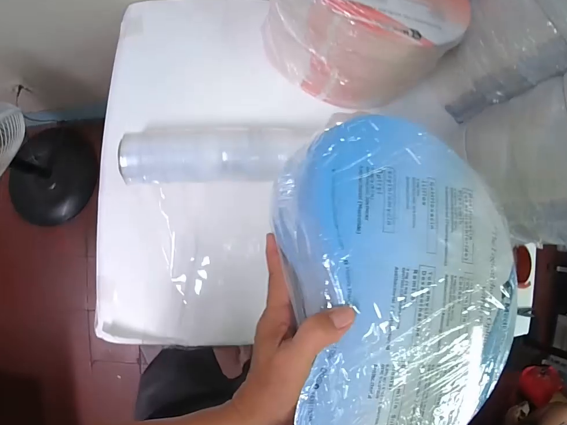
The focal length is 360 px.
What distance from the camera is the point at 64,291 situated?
1101 mm

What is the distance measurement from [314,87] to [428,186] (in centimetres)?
36.3

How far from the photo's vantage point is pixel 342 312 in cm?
22.5

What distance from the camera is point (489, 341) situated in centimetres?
25.8

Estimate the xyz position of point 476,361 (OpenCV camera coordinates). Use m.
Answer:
(0.169, 0.117, 0.252)

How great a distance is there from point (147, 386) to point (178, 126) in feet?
1.474

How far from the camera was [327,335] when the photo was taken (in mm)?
216

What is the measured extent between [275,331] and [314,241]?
77mm

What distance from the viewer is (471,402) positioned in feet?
0.804

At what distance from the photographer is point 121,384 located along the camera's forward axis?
3.654 feet

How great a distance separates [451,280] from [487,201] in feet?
0.282

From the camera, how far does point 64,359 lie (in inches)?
43.60

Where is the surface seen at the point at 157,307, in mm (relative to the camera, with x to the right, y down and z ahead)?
(-177, 130, 462)

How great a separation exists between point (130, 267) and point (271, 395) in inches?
13.35

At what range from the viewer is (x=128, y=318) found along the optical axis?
469mm

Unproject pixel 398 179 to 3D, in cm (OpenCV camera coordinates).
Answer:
(8.8, -2.8, 26.3)

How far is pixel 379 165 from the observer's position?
26.1 centimetres
